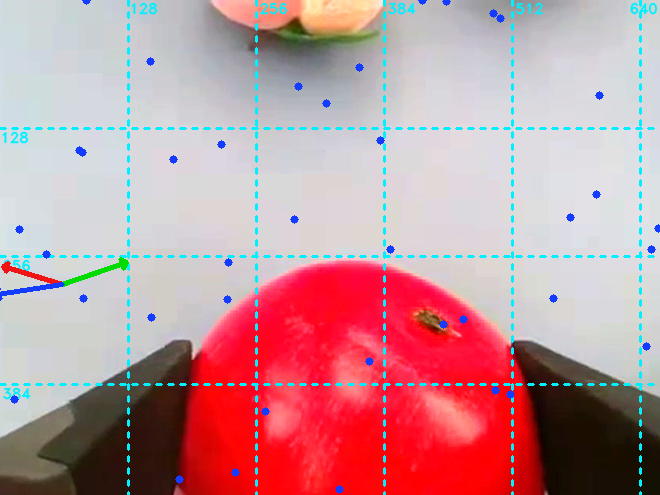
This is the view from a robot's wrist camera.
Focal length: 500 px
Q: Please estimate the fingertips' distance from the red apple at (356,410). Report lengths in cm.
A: Roughly 3.1 centimeters
